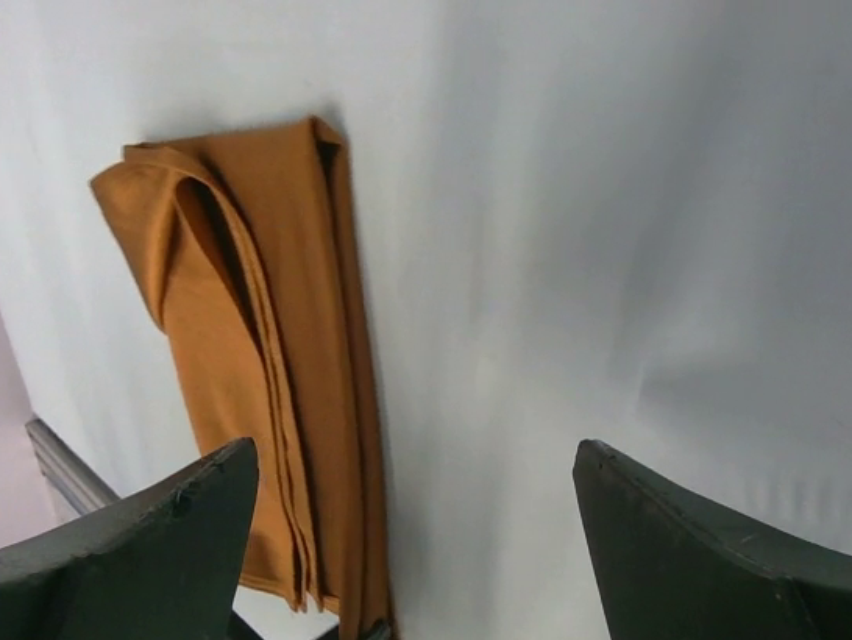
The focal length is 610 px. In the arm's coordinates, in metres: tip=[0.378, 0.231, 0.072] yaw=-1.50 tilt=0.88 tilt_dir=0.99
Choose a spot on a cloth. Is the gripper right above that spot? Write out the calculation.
Cloth: at (231, 225)
Spot straight below the gripper: (554, 359)
Offset right in the image ~ -0.136 m
Offset up in the image ~ 0.030 m
Image right, in the arm's axes = (cos(yaw), sin(yaw)) = (cos(-1.50), sin(-1.50)) = (0.071, -0.997)
Image up, in the arm's axes = (-sin(yaw), cos(yaw)) = (0.997, 0.071)
Move = offset right * image right + offset up * image up = -0.136 * (0.071, -0.997) + 0.030 * (0.997, 0.071) = (0.020, 0.138) m
Goal = tip + move = (0.378, 0.231) + (0.020, 0.138) = (0.398, 0.369) m
Length of the move = sqrt(0.020**2 + 0.138**2) = 0.139 m
Lined up (within 0.02 m)? 0.139 >= 0.02, so no
